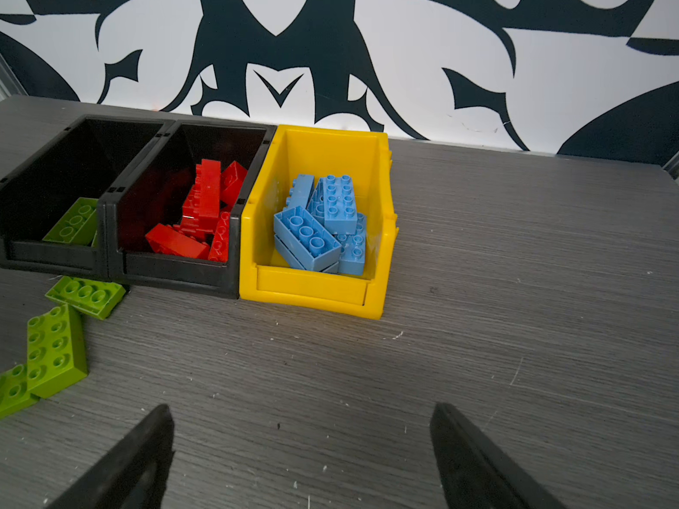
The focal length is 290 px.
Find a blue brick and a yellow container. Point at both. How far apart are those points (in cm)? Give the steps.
Blue brick: at (304, 236), depth ≈ 26.0 cm
Yellow container: at (307, 149), depth ≈ 32.4 cm
Gap across the image ≈ 9.4 cm
Depth gap = 32.4 − 26.0 = 6.4 cm
Straight-line distance = √(gap across the image² + depth gap²) = √(9.4² + 6.4²) = 11.4 cm
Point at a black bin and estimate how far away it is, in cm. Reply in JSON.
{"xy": [102, 146], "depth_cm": 36.6}
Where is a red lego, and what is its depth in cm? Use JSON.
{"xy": [168, 243], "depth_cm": 27.9}
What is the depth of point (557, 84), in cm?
37.5
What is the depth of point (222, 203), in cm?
31.7
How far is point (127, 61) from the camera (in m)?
0.521
